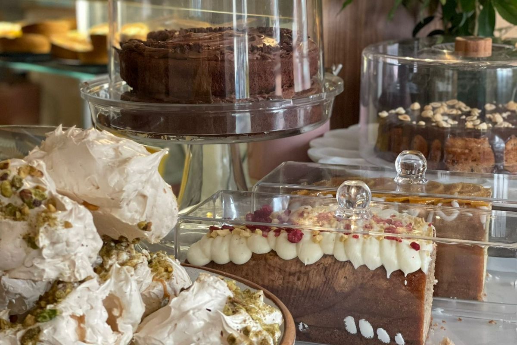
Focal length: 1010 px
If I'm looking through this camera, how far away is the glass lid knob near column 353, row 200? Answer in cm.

Roughly 100.0 cm

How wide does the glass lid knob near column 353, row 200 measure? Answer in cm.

Roughly 3.3 cm

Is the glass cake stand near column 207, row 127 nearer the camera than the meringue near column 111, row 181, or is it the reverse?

The meringue

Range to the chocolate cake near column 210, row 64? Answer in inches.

Roughly 41.9 in

